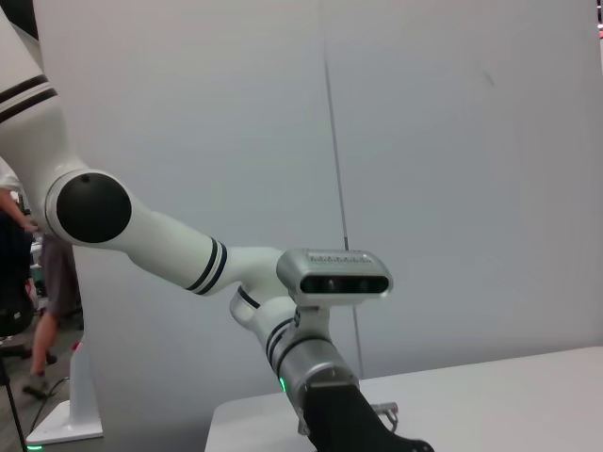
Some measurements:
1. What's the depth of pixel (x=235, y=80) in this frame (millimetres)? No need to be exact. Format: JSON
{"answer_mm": 883}
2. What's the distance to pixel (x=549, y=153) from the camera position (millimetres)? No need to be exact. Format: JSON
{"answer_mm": 899}
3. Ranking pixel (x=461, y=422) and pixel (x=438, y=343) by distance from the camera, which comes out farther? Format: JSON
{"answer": "pixel (x=438, y=343)"}
